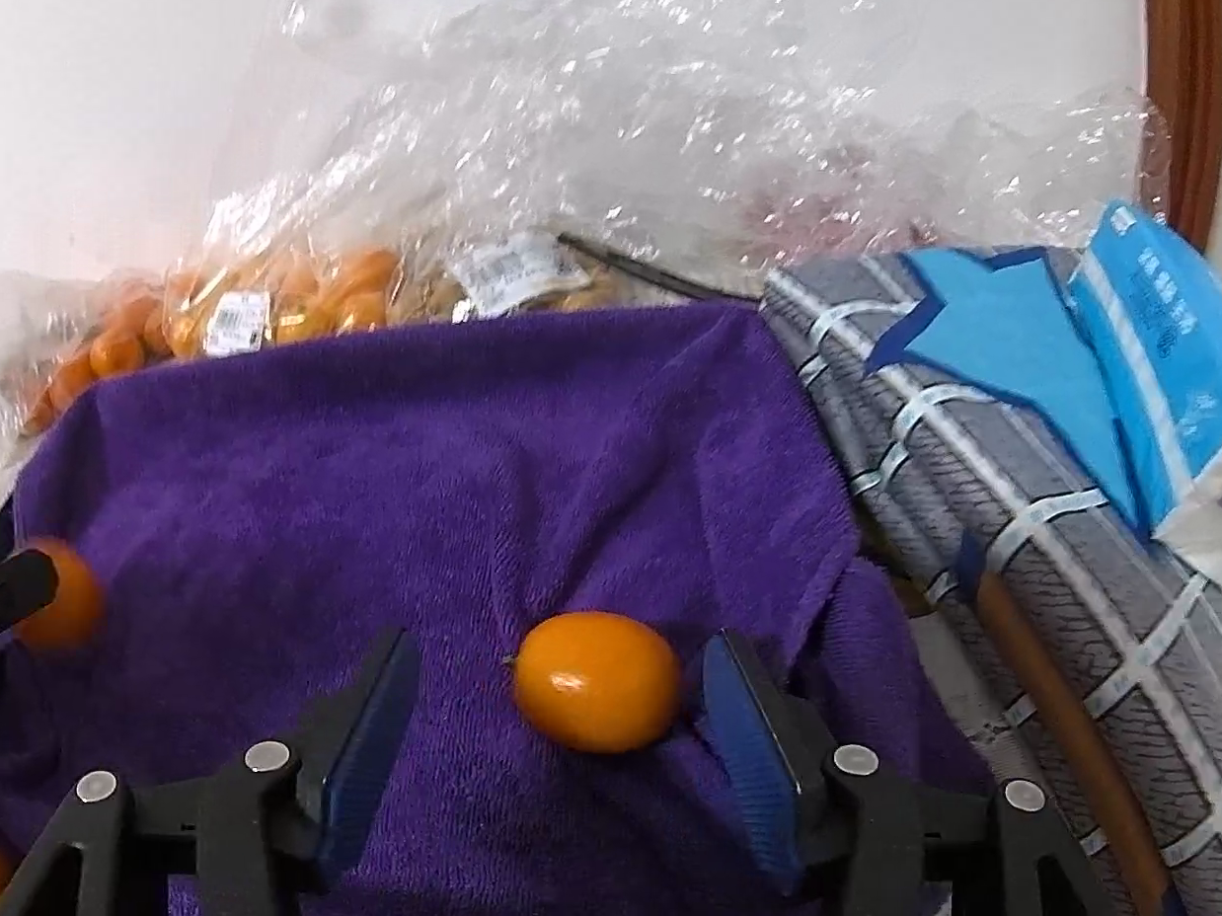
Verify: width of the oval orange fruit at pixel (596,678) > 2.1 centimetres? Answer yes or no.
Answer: yes
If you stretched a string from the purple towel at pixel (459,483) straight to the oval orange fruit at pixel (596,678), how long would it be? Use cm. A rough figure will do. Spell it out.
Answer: ten centimetres
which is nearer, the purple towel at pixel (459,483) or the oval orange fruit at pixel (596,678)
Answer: the oval orange fruit
